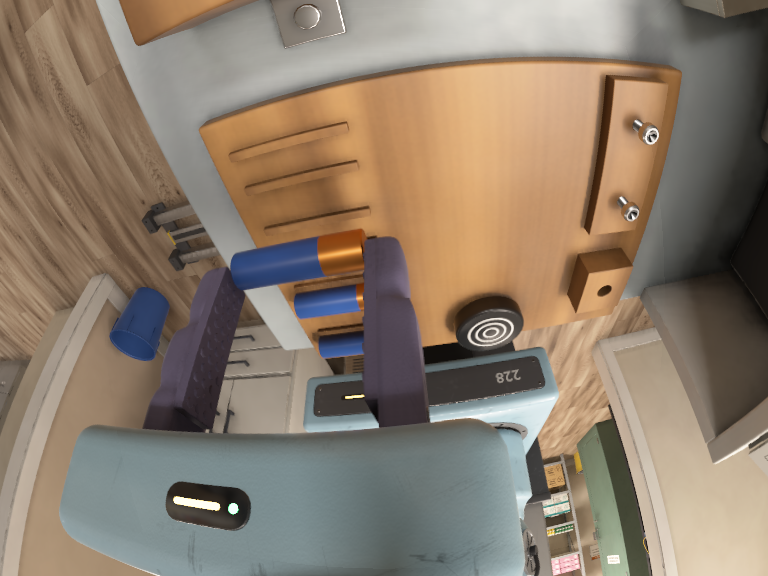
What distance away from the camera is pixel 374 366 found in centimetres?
8.0

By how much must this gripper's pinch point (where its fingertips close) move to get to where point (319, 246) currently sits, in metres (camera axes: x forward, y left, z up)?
(-0.002, 0.016, 0.004)

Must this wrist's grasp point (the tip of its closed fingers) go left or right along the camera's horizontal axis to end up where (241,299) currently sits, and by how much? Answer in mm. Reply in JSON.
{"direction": "left", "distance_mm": 47}

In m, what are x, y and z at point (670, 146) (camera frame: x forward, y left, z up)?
(0.133, -0.149, 0.074)

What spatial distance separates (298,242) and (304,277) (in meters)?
0.012

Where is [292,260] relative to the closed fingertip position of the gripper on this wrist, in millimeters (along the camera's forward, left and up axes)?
(-2, 25, -1)

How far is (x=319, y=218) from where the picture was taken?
6.03 inches

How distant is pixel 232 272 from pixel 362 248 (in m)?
0.048

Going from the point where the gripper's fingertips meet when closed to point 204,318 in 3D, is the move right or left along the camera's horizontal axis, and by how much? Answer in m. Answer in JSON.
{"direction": "left", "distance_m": 0.051}

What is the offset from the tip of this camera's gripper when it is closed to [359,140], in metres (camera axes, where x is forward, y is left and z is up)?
(0.012, 0.004, 0.047)

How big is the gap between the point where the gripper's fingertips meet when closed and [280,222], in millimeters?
61

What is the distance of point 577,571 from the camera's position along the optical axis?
3000 mm

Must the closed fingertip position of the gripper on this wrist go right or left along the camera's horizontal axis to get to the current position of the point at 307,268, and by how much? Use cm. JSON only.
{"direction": "left", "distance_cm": 2.0}

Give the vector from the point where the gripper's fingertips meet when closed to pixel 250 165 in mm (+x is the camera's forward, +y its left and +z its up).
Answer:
(17, 50, 41)

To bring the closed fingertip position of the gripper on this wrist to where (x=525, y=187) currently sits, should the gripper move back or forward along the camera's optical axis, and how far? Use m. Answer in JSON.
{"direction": "forward", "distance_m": 0.028}

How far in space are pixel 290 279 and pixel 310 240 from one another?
1.5 centimetres

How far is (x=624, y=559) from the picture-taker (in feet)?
6.717

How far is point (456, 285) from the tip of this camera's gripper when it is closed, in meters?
0.086

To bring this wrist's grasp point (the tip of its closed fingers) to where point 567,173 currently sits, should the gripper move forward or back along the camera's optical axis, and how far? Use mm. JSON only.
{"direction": "forward", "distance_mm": 21}

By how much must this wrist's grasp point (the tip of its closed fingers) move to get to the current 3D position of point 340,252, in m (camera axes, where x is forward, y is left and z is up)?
(-0.004, 0.009, 0.002)
